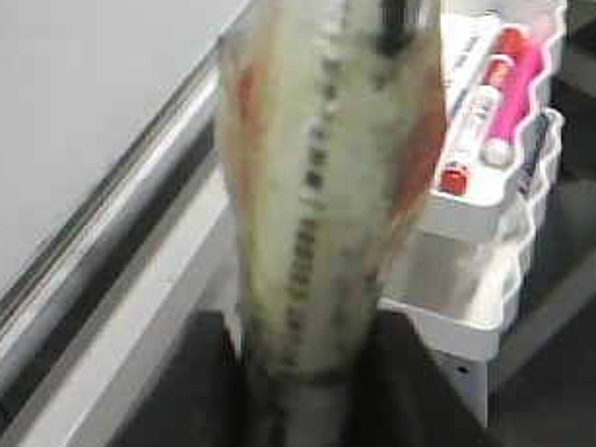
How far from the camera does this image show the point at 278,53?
9.2 centimetres

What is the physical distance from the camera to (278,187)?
9.7cm

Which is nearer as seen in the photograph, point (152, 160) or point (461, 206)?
point (152, 160)

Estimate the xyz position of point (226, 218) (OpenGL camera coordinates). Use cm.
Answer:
(-2.6, 0.2, -34.6)

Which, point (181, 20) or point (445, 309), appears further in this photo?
point (445, 309)

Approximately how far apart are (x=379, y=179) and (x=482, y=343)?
0.43 metres

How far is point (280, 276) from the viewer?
102 mm

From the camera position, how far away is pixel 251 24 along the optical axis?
0.10 m

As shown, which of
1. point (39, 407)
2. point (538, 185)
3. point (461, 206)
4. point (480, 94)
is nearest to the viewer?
point (39, 407)

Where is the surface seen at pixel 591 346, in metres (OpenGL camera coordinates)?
(0.383, -0.159, -1.285)

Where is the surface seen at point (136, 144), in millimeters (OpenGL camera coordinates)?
(-48, 23, -285)

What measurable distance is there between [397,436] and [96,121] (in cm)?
19.4

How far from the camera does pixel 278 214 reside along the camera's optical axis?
3.89 inches

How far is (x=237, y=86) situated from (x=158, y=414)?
1.34 inches

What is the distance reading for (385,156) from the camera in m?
0.10

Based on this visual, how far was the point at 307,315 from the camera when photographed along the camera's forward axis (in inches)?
4.05

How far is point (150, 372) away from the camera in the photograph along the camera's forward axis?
1.031ft

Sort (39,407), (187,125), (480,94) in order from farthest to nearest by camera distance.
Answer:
(480,94)
(187,125)
(39,407)

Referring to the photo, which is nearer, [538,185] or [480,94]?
[480,94]

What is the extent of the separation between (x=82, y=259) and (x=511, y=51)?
0.35 m

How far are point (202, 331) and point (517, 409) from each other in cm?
117.6

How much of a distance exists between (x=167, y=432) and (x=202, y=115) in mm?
232

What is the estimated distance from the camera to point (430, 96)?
0.317 ft
